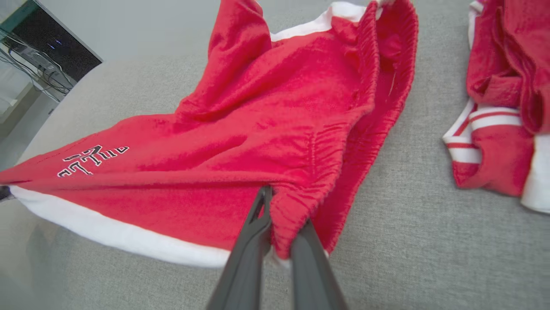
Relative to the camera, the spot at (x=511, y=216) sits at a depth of 11 cm.
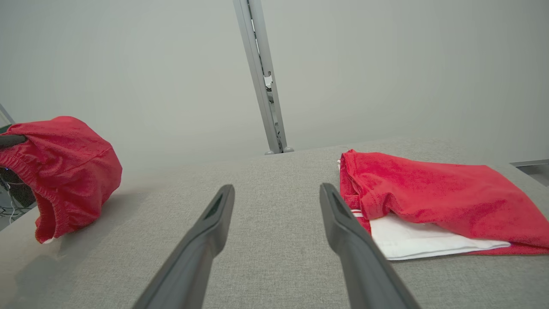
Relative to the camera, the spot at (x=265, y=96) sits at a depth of 69 cm.
